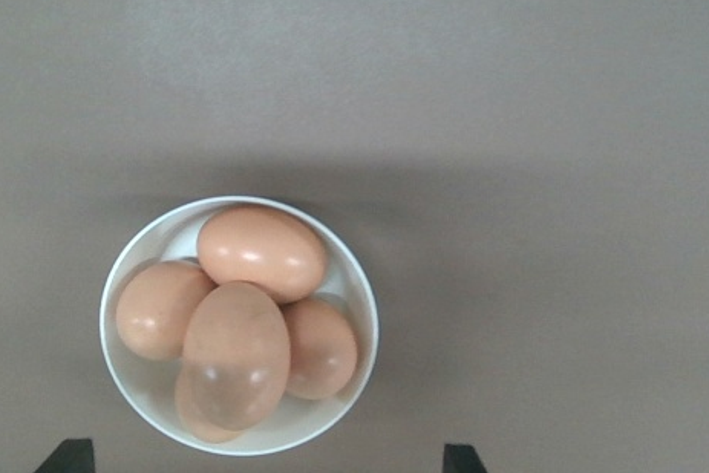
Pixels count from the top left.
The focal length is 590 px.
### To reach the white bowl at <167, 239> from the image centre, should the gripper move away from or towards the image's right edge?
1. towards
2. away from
2

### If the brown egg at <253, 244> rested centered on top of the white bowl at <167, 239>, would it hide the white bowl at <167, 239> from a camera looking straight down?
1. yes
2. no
2

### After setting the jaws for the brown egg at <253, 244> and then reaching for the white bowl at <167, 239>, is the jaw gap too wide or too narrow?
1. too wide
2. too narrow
2

